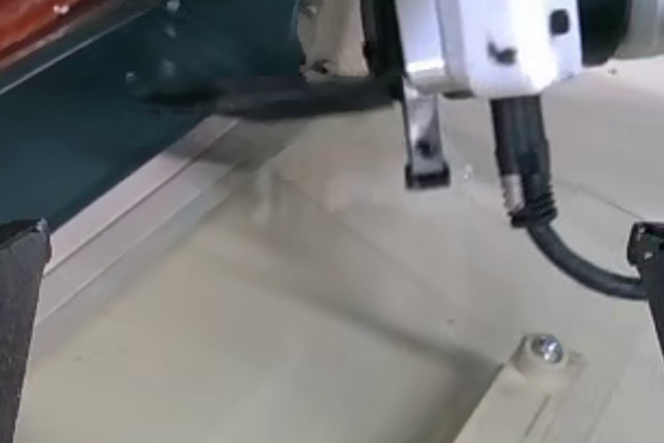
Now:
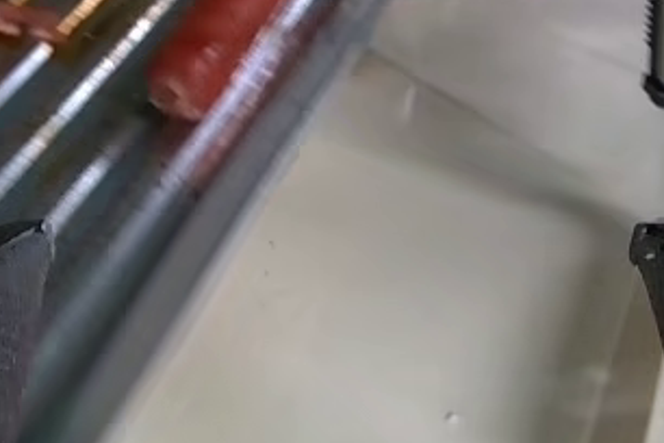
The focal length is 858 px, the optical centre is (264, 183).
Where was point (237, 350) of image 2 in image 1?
[75, 421]
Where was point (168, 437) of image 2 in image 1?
out of view
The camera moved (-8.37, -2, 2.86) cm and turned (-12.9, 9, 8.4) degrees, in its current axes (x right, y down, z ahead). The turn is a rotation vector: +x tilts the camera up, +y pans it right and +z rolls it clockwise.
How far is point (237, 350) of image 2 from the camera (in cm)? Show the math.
Same point in image 1: (75, 421)
Lens distortion: small
With the camera's turn undone = (75, 421) rotated by (12.9, -9, -8.4) degrees = (-38, 263)
Disparity in x = -38 - 237 = -275 px
Pixels from centre = -38 - 264 = -302 px
Depth = (focal length · move right - pixels from centre · move ahead) / disparity = (858 · (-8.37) - (-302) · 2.86) / (-275) = (-7181.46 - (-863.72)) / (-275) = -6317.74 / (-275) = 23.0 cm
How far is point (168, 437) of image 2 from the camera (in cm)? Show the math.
Same point in image 1: out of view, so can't triangulate
Depth by eye ≈ 21.3 cm
